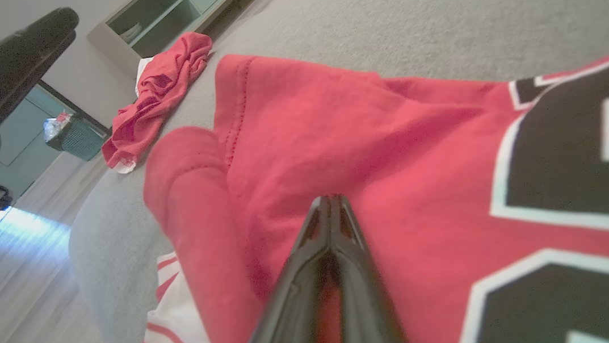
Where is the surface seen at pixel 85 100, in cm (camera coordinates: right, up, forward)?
(-146.0, 47.2, 196.7)

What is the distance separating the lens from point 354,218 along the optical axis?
86mm

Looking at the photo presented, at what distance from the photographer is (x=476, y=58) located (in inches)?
4.97

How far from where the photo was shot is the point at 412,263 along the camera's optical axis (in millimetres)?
73

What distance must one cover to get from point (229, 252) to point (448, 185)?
77 millimetres

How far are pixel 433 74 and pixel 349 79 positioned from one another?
50 millimetres

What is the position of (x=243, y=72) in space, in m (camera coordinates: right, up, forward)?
(-0.028, 0.046, 0.134)

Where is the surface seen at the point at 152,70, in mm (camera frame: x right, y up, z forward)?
(-202, 135, 391)

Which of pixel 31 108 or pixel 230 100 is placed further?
pixel 31 108

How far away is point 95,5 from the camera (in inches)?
74.46

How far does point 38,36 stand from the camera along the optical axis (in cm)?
17.9

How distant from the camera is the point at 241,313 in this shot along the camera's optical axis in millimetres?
87

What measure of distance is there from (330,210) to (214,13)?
8.028 feet

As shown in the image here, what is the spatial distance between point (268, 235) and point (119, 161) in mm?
300

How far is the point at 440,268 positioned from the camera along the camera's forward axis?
2.69 inches

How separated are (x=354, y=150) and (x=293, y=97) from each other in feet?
0.134

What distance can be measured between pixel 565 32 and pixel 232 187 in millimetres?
156

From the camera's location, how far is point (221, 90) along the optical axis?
14.1 cm

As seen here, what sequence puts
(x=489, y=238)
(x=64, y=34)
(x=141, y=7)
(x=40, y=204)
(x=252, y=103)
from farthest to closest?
(x=40, y=204) → (x=141, y=7) → (x=64, y=34) → (x=252, y=103) → (x=489, y=238)

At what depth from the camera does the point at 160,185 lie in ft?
0.429

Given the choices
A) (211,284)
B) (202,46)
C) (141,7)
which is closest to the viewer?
(211,284)

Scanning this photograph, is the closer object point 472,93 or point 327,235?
point 327,235

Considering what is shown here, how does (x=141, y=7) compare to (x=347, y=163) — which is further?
(x=141, y=7)
